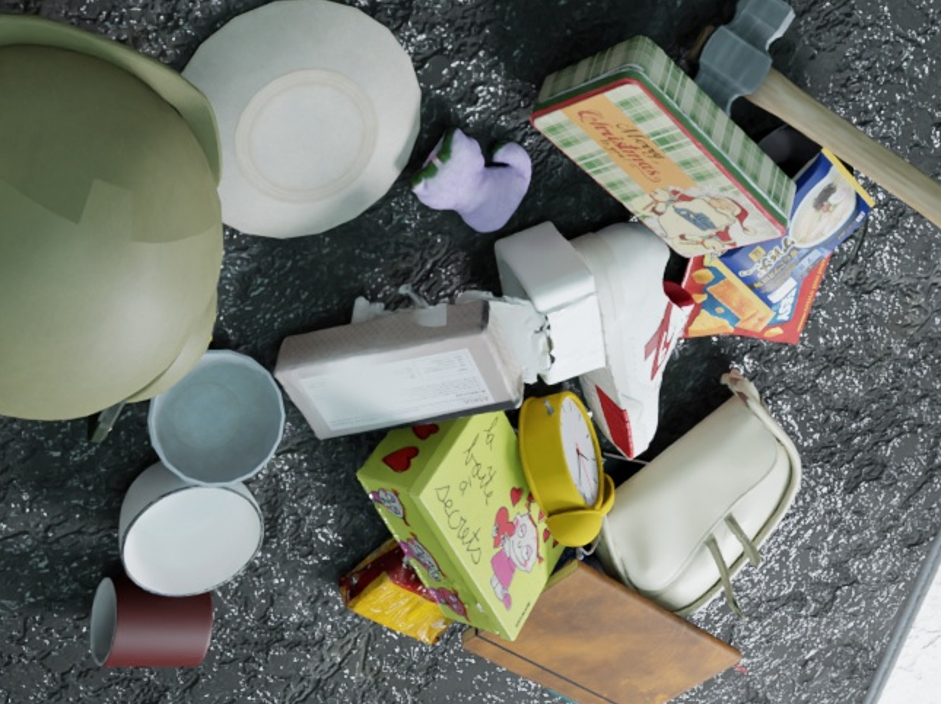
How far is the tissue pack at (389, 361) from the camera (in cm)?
106.7
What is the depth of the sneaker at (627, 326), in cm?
118.2
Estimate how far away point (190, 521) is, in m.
1.060
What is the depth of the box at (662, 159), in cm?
104.6
